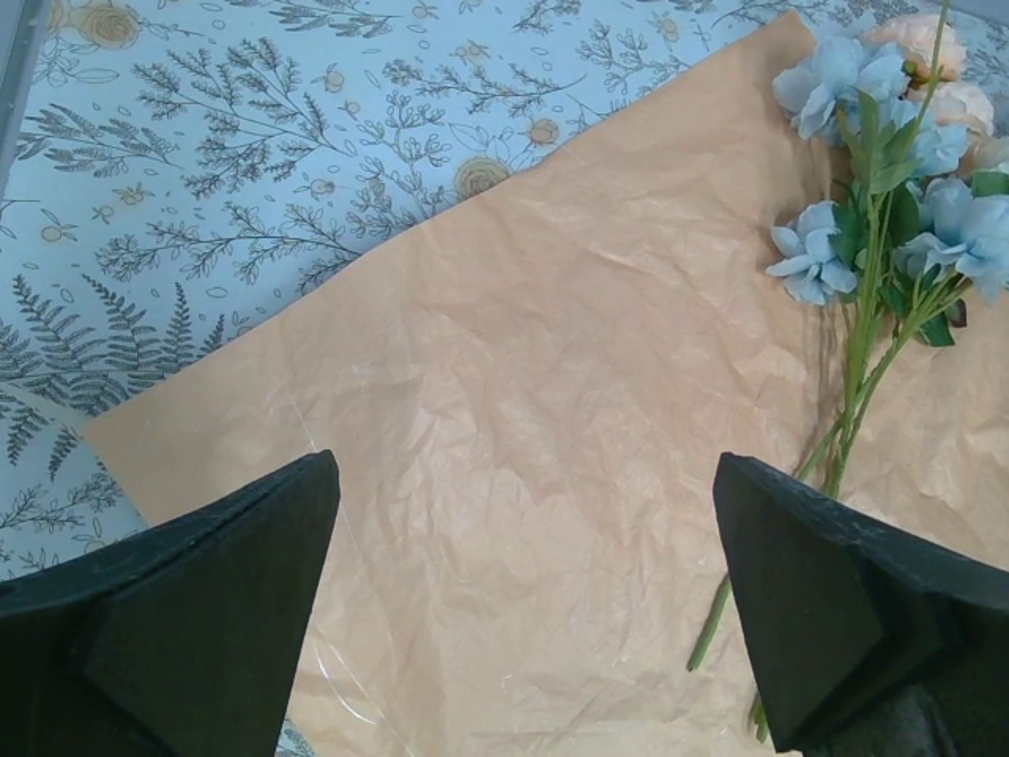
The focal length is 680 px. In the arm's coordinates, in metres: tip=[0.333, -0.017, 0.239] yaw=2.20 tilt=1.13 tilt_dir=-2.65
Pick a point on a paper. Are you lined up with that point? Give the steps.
Paper: pixel (562, 346)
Going straight down, the gripper lands at: (415, 515)
Gap right in the picture: about 0.080 m
Gap up in the picture: about 0.098 m
Picture right, in the arm's axes = (cos(yaw), sin(yaw)) = (cos(2.20), sin(2.20)) = (-0.589, 0.808)
Picture up, in the arm's axes = (-sin(yaw), cos(yaw)) = (-0.808, -0.589)
Move = gap right * picture right + gap up * picture up = 0.080 * (-0.589, 0.808) + 0.098 * (-0.808, -0.589) = (-0.126, 0.007) m
Goal = tip + move = (0.333, -0.017) + (-0.126, 0.007) = (0.207, -0.010) m
Length of the move = sqrt((-0.126)^2 + 0.007^2) = 0.126 m
Lined up (within 0.02 m)? 0.126 >= 0.02, so no
